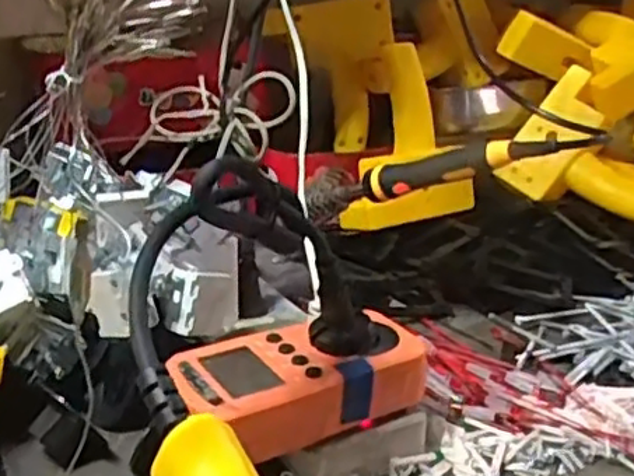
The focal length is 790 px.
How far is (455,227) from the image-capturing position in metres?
0.693

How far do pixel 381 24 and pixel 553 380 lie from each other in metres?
0.381

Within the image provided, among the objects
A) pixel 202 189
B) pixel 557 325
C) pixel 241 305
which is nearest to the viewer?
pixel 202 189

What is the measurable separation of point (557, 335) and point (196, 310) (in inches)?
10.48

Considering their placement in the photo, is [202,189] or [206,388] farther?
[206,388]

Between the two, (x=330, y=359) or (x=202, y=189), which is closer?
(x=202, y=189)

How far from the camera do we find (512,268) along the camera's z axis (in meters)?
0.638

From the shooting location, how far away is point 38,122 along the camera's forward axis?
449 mm

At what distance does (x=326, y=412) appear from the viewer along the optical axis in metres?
0.382

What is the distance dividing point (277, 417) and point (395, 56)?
415 mm

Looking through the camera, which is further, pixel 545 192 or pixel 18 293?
pixel 545 192

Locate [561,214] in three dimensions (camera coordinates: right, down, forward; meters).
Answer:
(0.216, -0.020, 0.702)

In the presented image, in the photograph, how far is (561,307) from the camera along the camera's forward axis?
603 mm

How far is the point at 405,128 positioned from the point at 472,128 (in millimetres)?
95

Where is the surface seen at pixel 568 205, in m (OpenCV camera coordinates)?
(0.226, -0.030, 0.717)

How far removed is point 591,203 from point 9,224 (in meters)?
0.504

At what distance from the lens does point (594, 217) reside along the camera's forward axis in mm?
713

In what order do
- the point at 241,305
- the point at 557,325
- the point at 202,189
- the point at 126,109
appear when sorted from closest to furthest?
the point at 202,189 < the point at 241,305 < the point at 557,325 < the point at 126,109

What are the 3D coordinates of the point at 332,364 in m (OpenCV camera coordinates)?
(0.008, 0.063, 0.392)

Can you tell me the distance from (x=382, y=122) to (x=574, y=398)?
363 millimetres

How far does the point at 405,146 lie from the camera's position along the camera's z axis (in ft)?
2.331

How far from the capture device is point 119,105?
2.250 feet

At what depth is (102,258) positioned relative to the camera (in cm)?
45.4
